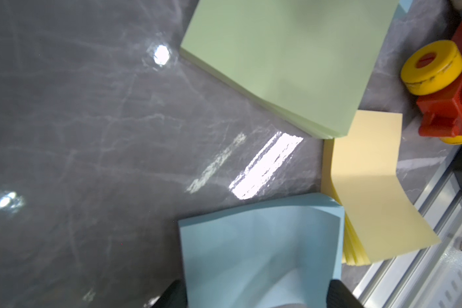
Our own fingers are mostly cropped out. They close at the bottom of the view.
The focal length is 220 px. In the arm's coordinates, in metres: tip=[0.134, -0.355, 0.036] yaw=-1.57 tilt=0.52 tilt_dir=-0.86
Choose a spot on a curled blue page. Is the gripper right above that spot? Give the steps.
Curled blue page: at (257, 247)
Spot straight below the gripper: (248, 275)
Offset right in the picture ≈ 0.005 m
Offset up in the picture ≈ 0.013 m
Picture right, in the arm's axes = (cos(yaw), sin(yaw)) = (cos(-1.57), sin(-1.57)) = (0.001, -1.000)
Picture up, in the arm's axes = (-sin(yaw), cos(yaw)) = (1.000, 0.001)
Move = offset right × picture right + offset up × picture up = 0.005 × (0.001, -1.000) + 0.013 × (1.000, 0.001) = (0.013, -0.005) m
New position = tip + move = (0.134, -0.355) + (0.013, -0.005) = (0.147, -0.360) m
Distance to move = √(0.013² + (-0.005)²) = 0.014 m
Lined up (within 0.02 m)? 0.014 < 0.02, so yes
